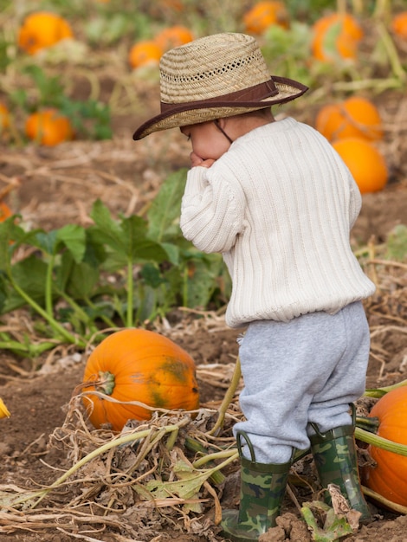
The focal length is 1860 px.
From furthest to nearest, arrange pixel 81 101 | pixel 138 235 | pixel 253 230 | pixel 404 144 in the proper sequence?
pixel 81 101 → pixel 404 144 → pixel 138 235 → pixel 253 230

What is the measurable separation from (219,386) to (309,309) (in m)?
2.20

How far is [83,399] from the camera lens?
20.2ft

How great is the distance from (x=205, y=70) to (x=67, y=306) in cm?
419

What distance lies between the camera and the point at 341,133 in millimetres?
13227

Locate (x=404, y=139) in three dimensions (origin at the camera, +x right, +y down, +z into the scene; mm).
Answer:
(1457, -949, 13430)

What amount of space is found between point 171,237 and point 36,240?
825 millimetres

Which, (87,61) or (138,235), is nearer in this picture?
(138,235)

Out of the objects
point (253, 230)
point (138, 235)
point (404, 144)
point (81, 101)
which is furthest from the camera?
point (81, 101)

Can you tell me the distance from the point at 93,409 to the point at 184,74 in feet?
4.85

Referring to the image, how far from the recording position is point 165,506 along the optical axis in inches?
211

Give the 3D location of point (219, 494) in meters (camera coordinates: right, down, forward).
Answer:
(0.05, 0.68, 5.60)

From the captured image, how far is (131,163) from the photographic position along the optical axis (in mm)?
13398

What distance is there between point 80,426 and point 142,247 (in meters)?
1.79

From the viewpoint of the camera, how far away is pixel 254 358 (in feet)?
16.6

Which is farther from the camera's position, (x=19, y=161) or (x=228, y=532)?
(x=19, y=161)

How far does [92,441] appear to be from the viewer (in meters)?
5.73

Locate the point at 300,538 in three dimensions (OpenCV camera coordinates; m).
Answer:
(0.26, 0.71, 4.92)

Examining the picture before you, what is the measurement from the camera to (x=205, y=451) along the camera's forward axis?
578 centimetres

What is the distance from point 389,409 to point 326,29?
10969 millimetres

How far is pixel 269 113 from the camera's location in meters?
5.22

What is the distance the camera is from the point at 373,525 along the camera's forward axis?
5.14m

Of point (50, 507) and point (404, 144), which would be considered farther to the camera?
point (404, 144)
